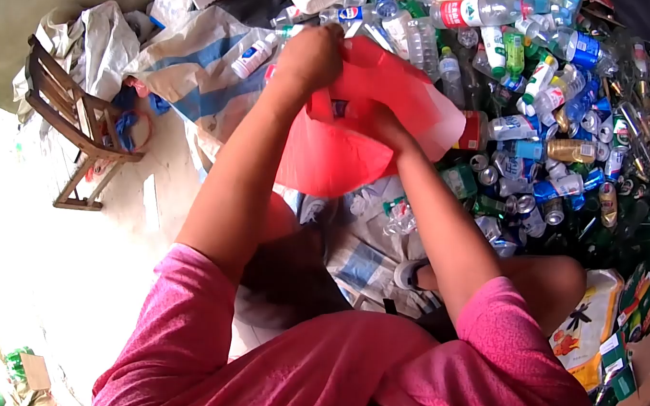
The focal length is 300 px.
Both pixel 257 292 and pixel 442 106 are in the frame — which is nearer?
pixel 257 292

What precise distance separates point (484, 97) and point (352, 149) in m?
0.627

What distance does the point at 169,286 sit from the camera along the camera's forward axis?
0.274m

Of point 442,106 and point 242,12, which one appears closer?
point 442,106

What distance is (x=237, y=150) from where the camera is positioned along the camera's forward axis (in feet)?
1.035

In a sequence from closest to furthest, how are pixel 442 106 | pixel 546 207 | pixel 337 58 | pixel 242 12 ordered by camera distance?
pixel 337 58 → pixel 442 106 → pixel 546 207 → pixel 242 12

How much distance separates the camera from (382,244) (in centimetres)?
88.4

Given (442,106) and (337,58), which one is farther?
(442,106)

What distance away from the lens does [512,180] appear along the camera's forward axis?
2.441ft

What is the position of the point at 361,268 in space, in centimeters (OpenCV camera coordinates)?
(10.9, 19.9, 87.6)

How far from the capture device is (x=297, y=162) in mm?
666

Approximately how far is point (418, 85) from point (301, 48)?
31.5 centimetres

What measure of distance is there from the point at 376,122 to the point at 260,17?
0.814m

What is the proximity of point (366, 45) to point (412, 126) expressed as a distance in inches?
11.34

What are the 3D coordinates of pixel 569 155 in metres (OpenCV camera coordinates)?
(0.714, -0.117, 0.637)

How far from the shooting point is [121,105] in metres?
0.954

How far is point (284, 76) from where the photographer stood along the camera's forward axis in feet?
1.070

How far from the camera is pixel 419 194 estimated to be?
0.413m

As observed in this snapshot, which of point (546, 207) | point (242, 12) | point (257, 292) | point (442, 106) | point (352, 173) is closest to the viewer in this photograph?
point (257, 292)

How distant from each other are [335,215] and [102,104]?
0.984 meters

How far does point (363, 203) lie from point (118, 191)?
0.951 metres

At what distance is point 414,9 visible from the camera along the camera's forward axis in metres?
0.762

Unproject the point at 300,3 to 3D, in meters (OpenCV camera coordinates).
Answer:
(-0.092, -0.646, 0.804)
